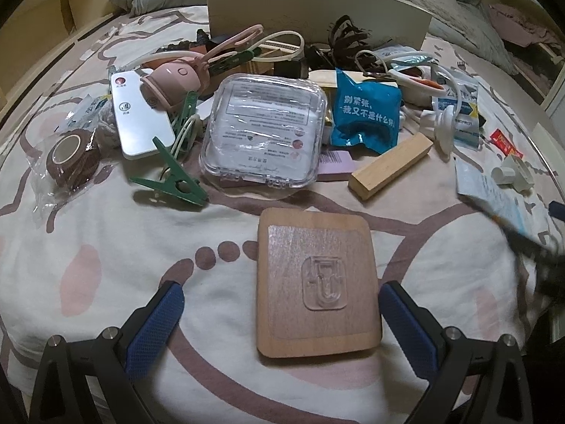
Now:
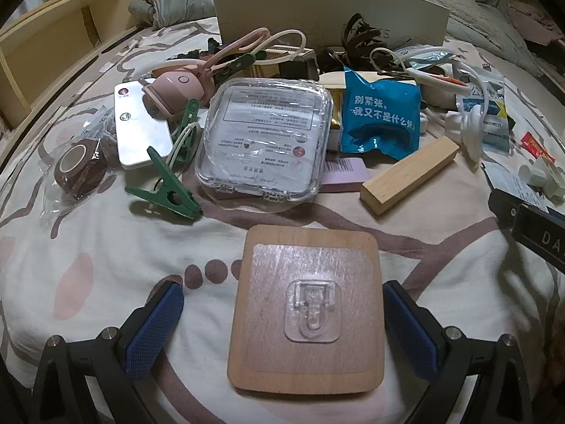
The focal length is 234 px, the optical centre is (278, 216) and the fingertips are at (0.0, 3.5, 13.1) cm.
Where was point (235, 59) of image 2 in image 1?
[232, 54]
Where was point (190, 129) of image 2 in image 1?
[192, 121]
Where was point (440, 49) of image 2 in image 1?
[420, 53]
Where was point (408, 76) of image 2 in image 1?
[390, 78]
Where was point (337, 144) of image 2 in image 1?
[328, 138]
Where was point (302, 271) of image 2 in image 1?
[313, 249]
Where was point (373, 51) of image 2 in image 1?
[359, 52]
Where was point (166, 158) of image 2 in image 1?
[170, 148]
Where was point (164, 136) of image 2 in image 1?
[165, 127]
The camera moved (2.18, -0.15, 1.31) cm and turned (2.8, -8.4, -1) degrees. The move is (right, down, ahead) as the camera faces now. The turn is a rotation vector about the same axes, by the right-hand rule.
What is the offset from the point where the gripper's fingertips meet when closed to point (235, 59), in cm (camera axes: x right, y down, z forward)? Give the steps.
Same point in image 1: (232, 54)
Lens distortion: noticeable, but triangulation still works here
With the camera's turn undone = (232, 54) rotated by (-2.8, 8.4, 1) degrees = (270, 72)
Disparity in x = 270 - 235 = 35 px
Pixels from centre = 270 - 278 = -8 px
Depth = (focal length * move right - pixels from centre * move ahead) / disparity = (234 * 2.18 - (-8) * 1.31) / 35 = (510.12 - (-10.48)) / 35 = 520.6 / 35 = 14.9 cm
Right of the camera ≈ -3.3 cm
Down from the camera ≈ -12.2 cm
From the fingertips = (right, down, depth) - fingertips = (-3.3, -12.2, 14.9) - (0.0, 3.5, 13.1) = (-3.3, -15.7, 1.8) cm
Is that point where the fingertips would close? no
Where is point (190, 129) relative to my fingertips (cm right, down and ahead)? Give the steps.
Same point in image 1: (192, 121)
Lens distortion: noticeable, but triangulation still works here
With the camera's turn undone = (192, 121) rotated by (-2.8, 8.4, 1) degrees = (232, 136)
Disparity in x = 232 - 190 = 42 px
Pixels from centre = 232 - 278 = -46 px
Depth = (focal length * move right - pixels from centre * move ahead) / disparity = (234 * 2.18 - (-46) * 1.31) / 42 = (510.12 - (-60.26)) / 42 = 570.38 / 42 = 13.6 cm
Right of the camera ≈ -5.7 cm
Down from the camera ≈ -5.6 cm
From the fingertips = (right, down, depth) - fingertips = (-5.7, -5.6, 13.6) - (0.0, 3.5, 13.1) = (-5.7, -9.1, 0.5) cm
Is that point where the fingertips would close? no
